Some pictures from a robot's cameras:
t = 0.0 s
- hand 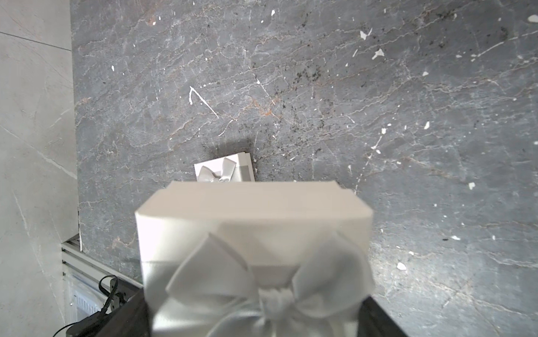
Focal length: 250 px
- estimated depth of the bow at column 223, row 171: 31.5 centimetres
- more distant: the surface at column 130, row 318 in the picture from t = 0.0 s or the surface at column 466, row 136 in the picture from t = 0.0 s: the surface at column 466, row 136 in the picture from t = 0.0 s
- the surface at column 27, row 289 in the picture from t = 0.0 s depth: 55.7 centimetres
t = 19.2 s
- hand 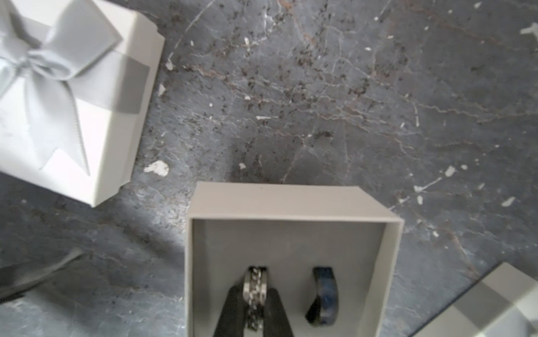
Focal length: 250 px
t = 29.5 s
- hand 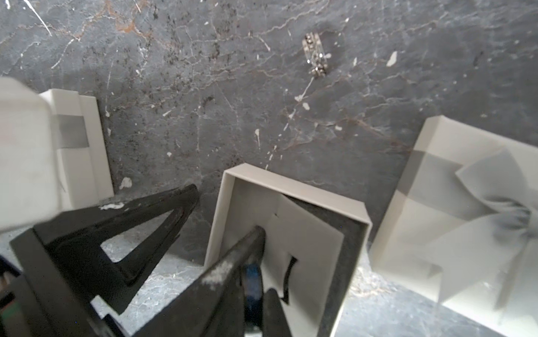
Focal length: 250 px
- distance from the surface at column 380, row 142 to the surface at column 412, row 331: 9.8 centimetres
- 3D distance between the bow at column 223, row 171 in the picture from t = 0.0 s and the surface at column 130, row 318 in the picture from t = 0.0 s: 24.1 centimetres
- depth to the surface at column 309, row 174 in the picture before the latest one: 13.7 centimetres
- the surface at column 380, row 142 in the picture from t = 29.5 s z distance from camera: 13.6 centimetres
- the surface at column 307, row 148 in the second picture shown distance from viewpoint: 13.4 centimetres
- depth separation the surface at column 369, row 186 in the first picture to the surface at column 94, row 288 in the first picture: 27.5 centimetres
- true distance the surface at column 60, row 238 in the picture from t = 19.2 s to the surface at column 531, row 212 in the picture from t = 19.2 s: 26.5 centimetres
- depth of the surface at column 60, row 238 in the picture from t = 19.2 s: 13.9 centimetres
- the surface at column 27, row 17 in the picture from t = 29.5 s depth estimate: 19.0 centimetres
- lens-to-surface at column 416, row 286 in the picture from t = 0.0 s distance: 26.5 centimetres
